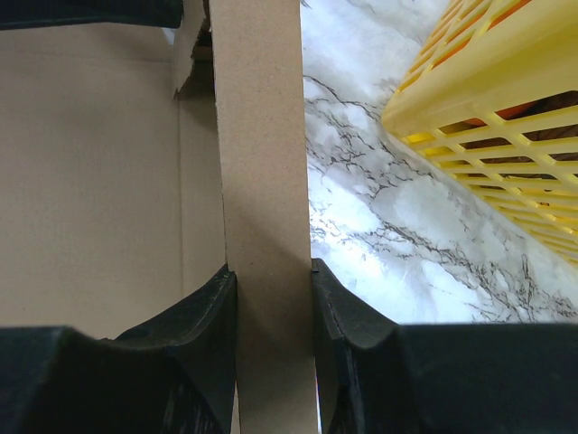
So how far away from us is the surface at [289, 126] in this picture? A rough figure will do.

roughly 12 cm

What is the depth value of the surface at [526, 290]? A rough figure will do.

roughly 29 cm

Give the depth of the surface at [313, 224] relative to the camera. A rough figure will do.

roughly 26 cm

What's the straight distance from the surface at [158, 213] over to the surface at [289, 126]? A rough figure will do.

roughly 15 cm

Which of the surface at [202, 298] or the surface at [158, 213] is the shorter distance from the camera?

the surface at [202, 298]

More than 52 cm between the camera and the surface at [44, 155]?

nope

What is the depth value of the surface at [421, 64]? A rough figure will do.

roughly 22 cm

